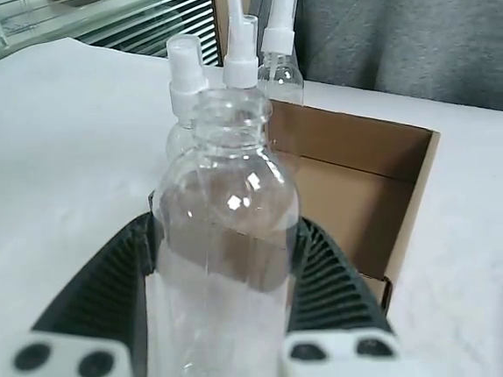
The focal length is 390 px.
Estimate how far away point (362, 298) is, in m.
0.091
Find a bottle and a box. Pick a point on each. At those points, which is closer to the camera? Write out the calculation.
Bottle: at (225, 203), depth: about 12.0 cm
Box: at (361, 174), depth: about 35.8 cm
Depths: 12.0 < 35.8
Closer to the camera: bottle
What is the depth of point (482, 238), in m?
0.293
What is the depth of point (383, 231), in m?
0.305
